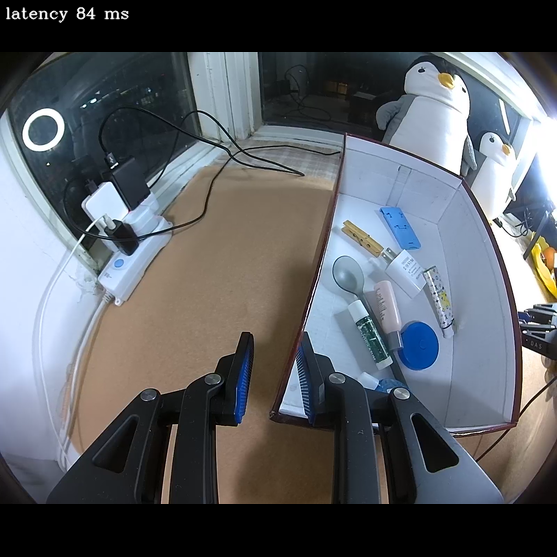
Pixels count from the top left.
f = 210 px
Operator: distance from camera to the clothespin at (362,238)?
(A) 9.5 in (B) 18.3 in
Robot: A
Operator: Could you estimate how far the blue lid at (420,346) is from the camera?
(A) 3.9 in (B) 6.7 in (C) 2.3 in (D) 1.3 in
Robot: B
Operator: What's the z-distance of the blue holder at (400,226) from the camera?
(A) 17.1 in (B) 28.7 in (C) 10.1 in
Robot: C
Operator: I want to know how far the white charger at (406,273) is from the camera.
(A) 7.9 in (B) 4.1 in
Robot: A
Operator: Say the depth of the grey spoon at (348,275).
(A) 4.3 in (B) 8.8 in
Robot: B
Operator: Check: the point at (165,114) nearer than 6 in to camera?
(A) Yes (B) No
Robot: B
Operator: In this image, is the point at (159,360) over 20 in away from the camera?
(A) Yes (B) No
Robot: B
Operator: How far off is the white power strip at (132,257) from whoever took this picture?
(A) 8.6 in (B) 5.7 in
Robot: A
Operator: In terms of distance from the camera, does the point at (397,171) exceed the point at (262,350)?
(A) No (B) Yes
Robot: B
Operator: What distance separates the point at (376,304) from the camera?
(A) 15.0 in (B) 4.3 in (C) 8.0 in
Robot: C
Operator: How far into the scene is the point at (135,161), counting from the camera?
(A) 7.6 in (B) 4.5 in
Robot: A
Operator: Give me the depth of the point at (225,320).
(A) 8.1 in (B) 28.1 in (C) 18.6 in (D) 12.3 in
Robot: A
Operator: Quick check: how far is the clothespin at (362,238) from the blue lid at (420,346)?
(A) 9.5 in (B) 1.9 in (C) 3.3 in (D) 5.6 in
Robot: D
